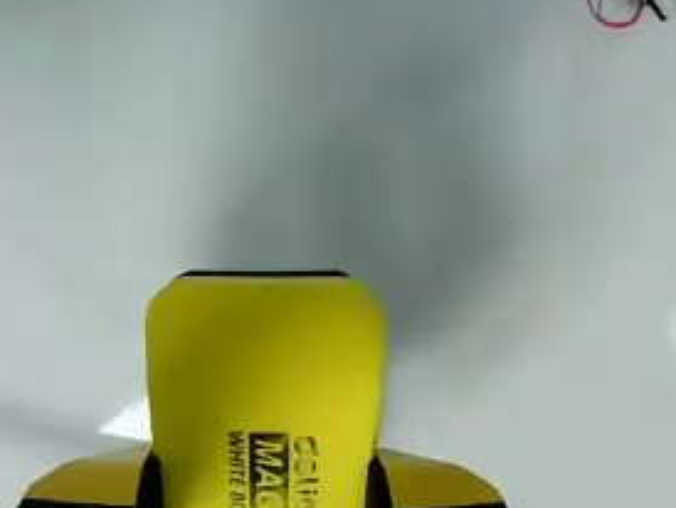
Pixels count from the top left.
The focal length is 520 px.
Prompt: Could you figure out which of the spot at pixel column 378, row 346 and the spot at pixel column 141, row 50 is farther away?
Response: spot at pixel column 141, row 50

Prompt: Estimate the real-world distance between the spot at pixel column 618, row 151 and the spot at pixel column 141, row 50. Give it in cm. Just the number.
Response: 18.0

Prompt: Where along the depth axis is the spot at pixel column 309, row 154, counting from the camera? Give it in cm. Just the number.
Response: 16.6

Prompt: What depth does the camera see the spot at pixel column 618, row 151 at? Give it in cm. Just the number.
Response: 18.0

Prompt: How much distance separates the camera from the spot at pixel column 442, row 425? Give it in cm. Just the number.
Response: 17.6

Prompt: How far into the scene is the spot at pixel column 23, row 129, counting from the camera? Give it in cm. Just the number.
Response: 15.4

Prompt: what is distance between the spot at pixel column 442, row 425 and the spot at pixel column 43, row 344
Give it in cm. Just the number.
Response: 14.3

